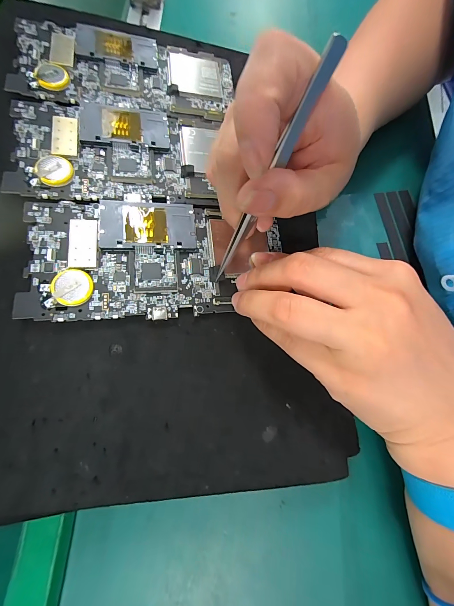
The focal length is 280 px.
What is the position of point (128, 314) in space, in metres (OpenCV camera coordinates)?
(-0.055, 0.006, 0.162)

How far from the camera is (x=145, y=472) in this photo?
14.6 cm

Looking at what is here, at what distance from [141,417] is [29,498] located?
5.5 centimetres

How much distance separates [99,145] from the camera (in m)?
0.183

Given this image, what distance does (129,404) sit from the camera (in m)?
0.154

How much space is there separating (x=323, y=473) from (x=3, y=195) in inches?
9.60

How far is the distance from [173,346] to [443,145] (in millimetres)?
247

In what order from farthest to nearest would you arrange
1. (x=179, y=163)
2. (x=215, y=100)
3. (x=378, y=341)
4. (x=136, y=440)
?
(x=215, y=100) > (x=179, y=163) > (x=136, y=440) > (x=378, y=341)

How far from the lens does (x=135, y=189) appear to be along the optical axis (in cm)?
18.3

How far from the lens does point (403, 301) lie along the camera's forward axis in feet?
0.397

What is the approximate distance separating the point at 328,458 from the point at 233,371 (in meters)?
0.076

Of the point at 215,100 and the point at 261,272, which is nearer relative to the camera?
the point at 261,272

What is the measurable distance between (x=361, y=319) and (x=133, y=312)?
119mm

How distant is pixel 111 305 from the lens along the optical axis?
161 millimetres

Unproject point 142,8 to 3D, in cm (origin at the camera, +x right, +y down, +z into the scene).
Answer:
(-10.1, -35.2, 32.4)

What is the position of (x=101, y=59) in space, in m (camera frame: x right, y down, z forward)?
(-0.091, -0.178, 0.201)

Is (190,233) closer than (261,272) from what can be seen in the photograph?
No

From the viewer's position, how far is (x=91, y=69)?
19.9 centimetres

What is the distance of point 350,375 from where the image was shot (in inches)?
5.10

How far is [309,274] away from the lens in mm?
136

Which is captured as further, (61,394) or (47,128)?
(47,128)

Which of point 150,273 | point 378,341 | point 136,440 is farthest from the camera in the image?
point 150,273
